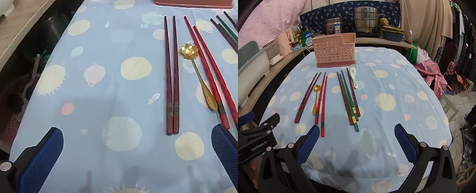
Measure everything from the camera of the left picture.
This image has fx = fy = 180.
| farther of the gold flower spoon at (x=199, y=78) and the spot at (x=72, y=9) | spot at (x=72, y=9) |
| true distance the gold flower spoon at (x=199, y=78) to the spot at (x=129, y=164) (cm) | 14.9 |
| camera depth of the spot at (x=92, y=174) (cm) | 19.4 |
